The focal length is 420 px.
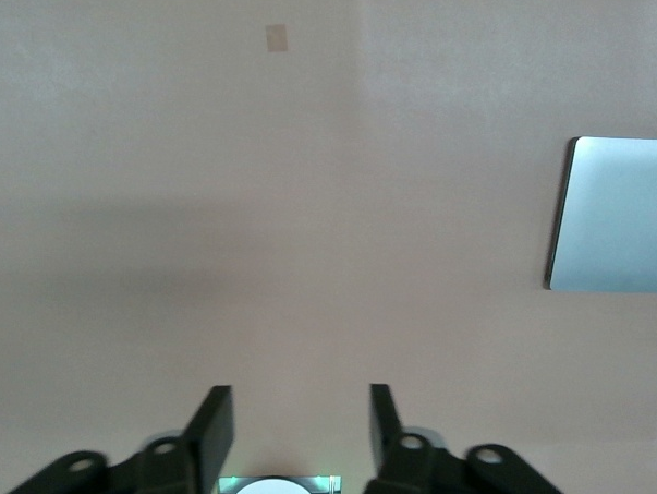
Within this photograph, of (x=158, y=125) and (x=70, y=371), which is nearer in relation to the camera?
(x=158, y=125)

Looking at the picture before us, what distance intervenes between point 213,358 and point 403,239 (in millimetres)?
317

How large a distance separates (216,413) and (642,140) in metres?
0.63

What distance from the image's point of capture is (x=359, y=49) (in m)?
0.50

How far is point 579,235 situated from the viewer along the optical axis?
0.57m

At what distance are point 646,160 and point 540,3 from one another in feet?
0.80

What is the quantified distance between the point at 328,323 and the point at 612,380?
0.45 m

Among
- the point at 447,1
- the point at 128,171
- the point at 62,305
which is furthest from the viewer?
the point at 62,305

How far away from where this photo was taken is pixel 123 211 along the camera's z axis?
0.54 m

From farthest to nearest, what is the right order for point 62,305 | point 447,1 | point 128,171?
point 62,305, point 128,171, point 447,1

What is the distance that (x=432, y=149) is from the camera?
0.54 meters

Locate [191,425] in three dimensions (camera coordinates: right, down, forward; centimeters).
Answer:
(-4.2, 5.4, 12.8)

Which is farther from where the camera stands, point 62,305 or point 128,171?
point 62,305

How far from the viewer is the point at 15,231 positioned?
1.775ft

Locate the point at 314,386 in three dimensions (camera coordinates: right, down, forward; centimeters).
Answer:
(-2.1, 20.5, 62.2)

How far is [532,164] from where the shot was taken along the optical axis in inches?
21.54

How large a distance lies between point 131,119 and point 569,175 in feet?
1.84

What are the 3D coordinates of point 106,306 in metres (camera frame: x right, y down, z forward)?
(-0.304, 0.082, 0.574)

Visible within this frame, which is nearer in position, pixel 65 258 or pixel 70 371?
pixel 65 258

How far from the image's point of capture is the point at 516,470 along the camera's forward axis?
0.328 ft

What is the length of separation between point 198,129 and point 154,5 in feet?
0.47

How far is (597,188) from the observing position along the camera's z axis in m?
0.55

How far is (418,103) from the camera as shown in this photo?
521 millimetres
